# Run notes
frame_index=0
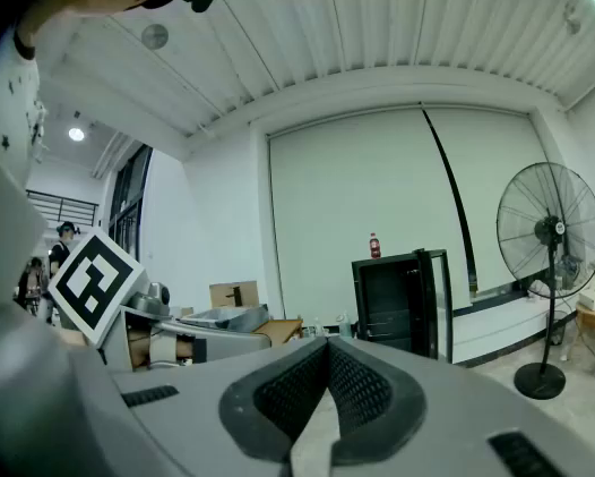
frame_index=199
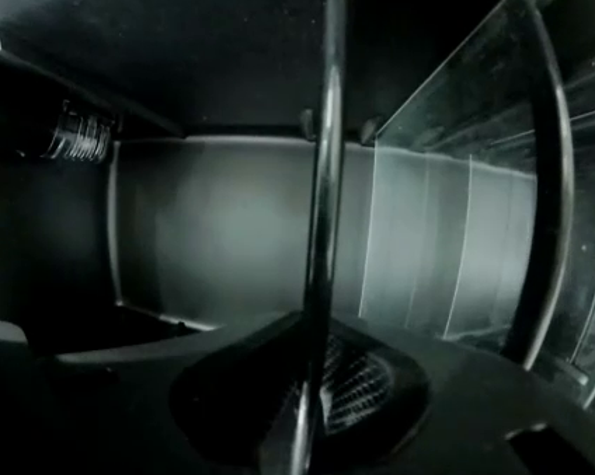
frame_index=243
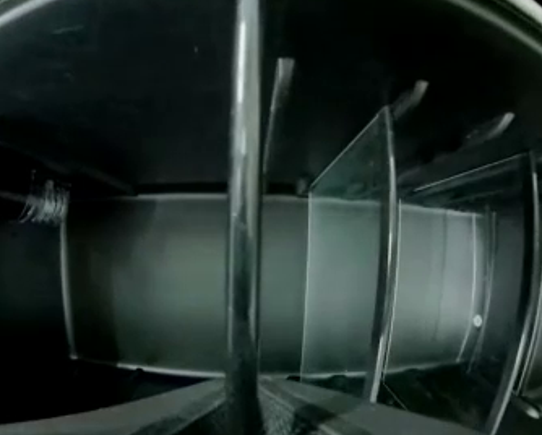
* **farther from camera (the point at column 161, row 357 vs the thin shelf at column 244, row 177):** The point at column 161, row 357
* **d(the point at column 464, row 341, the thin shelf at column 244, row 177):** 0.55 m
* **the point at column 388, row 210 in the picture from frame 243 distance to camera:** 0.14 m
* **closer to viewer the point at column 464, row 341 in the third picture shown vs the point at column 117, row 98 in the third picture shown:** The point at column 117, row 98 in the third picture shown
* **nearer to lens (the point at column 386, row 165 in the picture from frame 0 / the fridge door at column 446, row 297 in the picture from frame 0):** The fridge door at column 446, row 297 in the picture from frame 0
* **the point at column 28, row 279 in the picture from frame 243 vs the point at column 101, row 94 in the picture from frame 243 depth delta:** 0.12 m
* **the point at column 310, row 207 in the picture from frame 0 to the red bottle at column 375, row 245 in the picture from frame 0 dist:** 0.82 m
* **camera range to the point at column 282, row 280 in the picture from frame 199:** 0.29 m
